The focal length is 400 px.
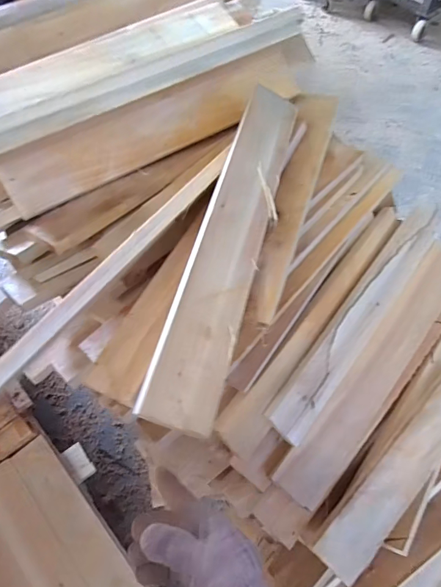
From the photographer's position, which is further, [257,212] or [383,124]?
[383,124]

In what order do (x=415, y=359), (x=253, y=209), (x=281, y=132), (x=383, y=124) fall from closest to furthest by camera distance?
(x=253, y=209) → (x=281, y=132) → (x=415, y=359) → (x=383, y=124)

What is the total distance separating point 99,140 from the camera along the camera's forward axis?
544mm

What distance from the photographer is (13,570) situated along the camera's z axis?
0.723 meters

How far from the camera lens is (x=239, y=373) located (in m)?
0.518

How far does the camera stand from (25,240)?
529 millimetres

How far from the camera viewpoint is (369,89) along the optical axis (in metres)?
2.233

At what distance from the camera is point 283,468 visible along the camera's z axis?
57.7 centimetres

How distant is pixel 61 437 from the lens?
104.8cm

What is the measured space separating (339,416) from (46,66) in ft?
2.193

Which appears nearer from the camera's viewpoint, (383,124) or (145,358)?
(145,358)

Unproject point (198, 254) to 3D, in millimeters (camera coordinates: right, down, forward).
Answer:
(-24, -43, 443)

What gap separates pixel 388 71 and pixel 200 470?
2.540 meters

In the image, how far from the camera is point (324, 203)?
0.595 meters

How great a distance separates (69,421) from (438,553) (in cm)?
87.8

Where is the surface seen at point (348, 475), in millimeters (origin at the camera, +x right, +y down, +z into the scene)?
(187, 267, 585)

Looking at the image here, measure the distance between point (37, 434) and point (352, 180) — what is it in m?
0.798

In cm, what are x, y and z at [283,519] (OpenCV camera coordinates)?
(9.1, 32.5, 57.3)

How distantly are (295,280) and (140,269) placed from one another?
0.218 m

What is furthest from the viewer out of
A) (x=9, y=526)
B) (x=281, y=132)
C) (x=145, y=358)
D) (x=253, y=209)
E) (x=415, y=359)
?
(x=9, y=526)

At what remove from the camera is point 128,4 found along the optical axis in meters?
0.673

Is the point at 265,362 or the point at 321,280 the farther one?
the point at 321,280

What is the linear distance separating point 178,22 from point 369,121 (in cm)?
172.6
